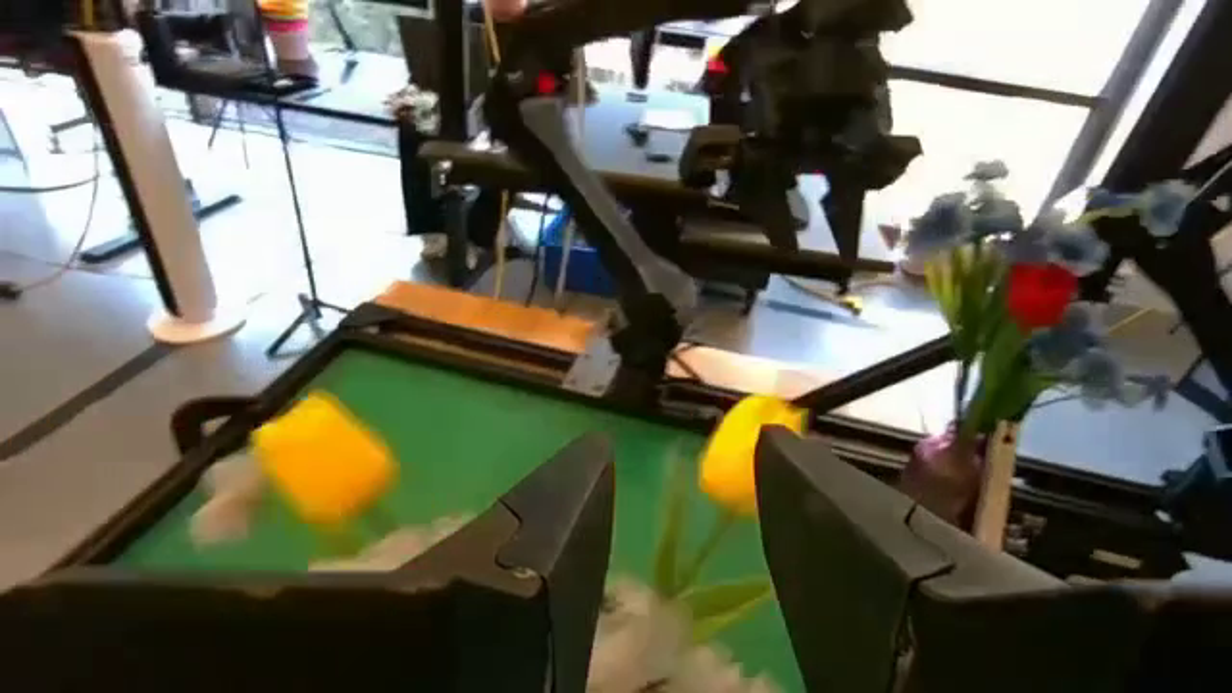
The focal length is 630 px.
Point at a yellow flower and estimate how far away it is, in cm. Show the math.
Pixel: (724, 480)
Opposite edges: (718, 500), (777, 399)
Apparent size = √((777 - 718)² + (500 - 399)²) = 117 px
Physical size ≈ 4.5 cm
Distance from the camera = focal length × physical size / apparent size = 630 × 4.5 / 117 = 24.2 cm
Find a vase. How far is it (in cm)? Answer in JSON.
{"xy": [938, 480], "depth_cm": 56.7}
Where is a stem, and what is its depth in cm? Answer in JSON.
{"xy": [695, 566], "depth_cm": 54.6}
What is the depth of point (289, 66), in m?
2.053
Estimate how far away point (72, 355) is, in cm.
194.2
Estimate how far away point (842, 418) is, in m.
0.710
